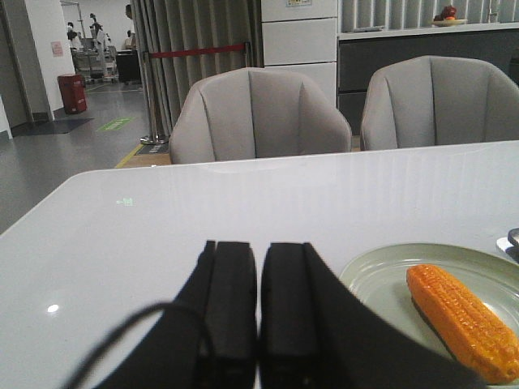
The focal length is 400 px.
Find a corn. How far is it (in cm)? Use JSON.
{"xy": [476, 336], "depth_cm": 29.3}
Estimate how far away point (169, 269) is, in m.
0.484
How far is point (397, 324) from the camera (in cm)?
35.5
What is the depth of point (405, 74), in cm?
114.0
